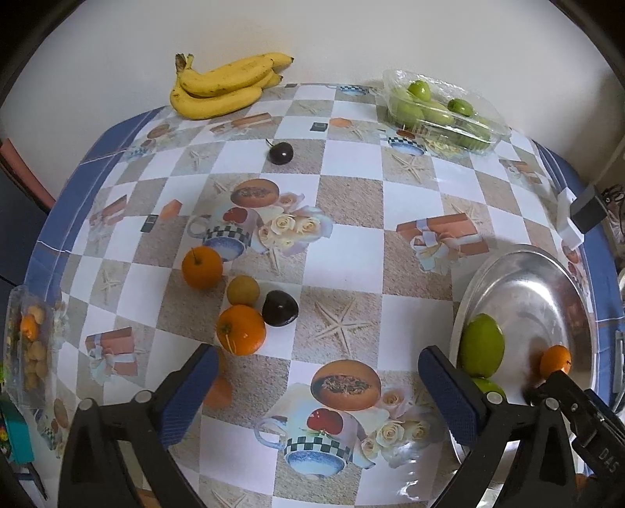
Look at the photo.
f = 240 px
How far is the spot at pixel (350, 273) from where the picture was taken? 19.9 cm
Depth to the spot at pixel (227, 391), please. 16.6 cm
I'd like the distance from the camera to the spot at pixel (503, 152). 26.6 cm
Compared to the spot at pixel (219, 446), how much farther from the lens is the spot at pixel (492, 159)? 11.0 cm
